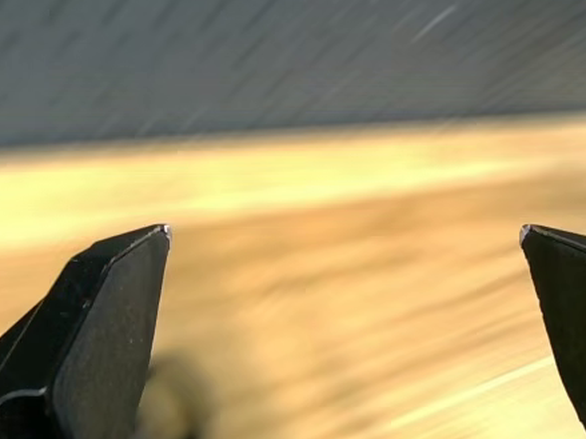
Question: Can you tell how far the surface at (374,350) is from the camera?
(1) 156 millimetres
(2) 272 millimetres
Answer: (2) 272 millimetres

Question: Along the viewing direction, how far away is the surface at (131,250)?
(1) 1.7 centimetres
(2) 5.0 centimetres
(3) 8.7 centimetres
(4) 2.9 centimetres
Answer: (3) 8.7 centimetres

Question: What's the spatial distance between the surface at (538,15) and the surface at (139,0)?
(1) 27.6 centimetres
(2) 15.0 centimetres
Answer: (1) 27.6 centimetres

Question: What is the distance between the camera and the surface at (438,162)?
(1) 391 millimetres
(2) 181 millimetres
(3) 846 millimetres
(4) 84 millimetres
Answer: (1) 391 millimetres

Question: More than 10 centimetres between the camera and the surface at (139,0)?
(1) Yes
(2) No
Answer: (1) Yes

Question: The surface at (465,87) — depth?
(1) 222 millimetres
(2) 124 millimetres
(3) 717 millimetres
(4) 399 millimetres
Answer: (4) 399 millimetres

